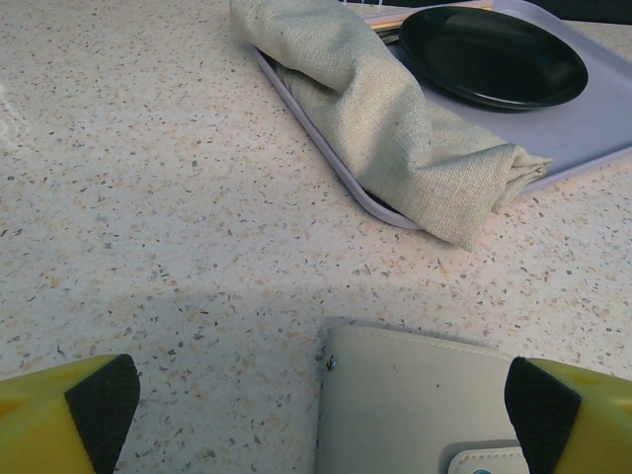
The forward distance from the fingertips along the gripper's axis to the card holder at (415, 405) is 42 mm.
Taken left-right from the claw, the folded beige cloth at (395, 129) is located 39 mm right.
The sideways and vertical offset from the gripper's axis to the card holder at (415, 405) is 39 mm right and 61 mm down.
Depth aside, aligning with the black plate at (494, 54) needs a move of 148 mm right and 63 mm up.
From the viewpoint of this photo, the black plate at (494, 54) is 330 mm away.
